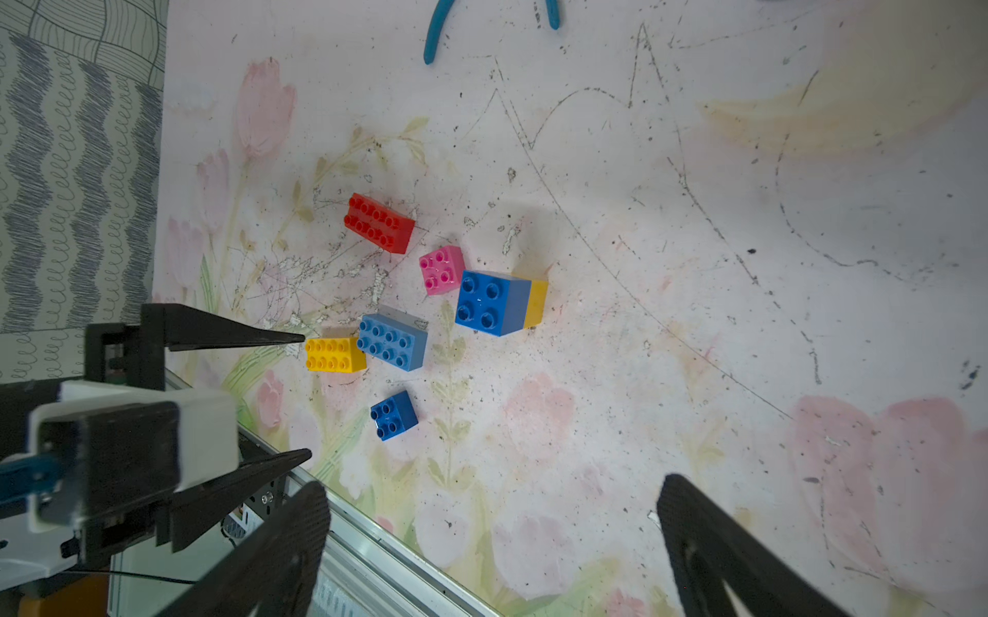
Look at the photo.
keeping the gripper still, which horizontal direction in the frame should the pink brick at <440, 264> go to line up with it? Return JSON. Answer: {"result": "right"}
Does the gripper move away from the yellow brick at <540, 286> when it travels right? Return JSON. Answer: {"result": false}
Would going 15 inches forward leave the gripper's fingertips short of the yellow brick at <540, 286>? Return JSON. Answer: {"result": false}
